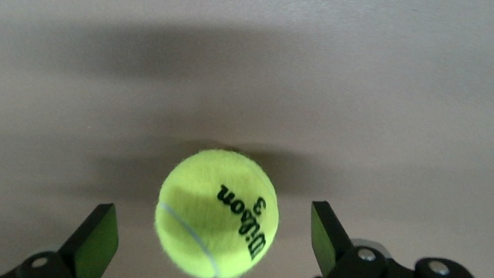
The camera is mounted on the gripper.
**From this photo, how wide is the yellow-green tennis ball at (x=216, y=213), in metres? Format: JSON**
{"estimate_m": 0.065}

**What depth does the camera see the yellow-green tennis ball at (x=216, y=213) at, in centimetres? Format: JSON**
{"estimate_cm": 16.0}

